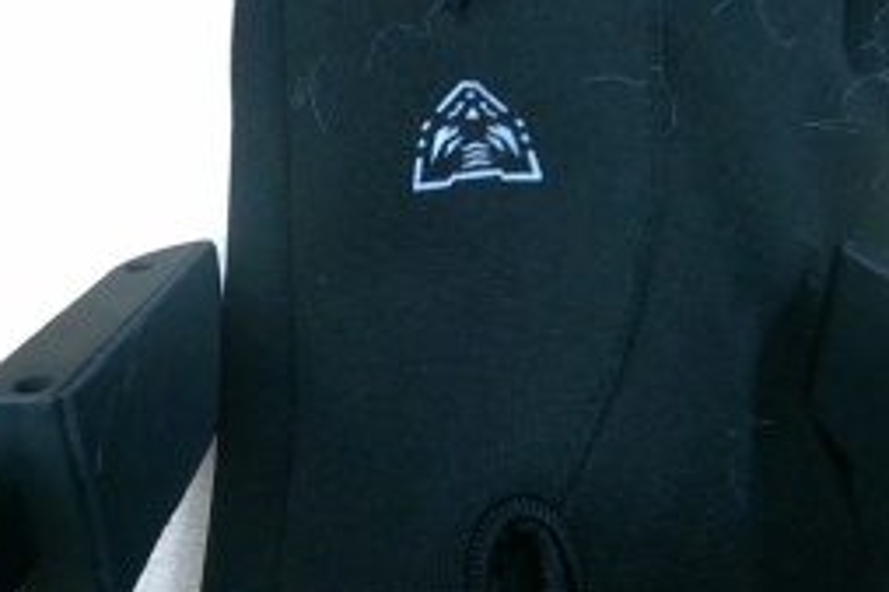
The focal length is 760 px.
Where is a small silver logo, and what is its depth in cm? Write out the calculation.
Location: (470, 134)
Opposite edges: (420, 139), (528, 128)
Apparent span = sqrt((528 - 420)^2 + (139 - 128)^2) = 109 px
True span: about 1.5 cm
Depth = focal length * true span / apparent span = 760 * 1.5 / 109 = 10.5 cm
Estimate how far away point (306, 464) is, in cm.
9.3
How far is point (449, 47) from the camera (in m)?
0.108
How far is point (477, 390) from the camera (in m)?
0.094
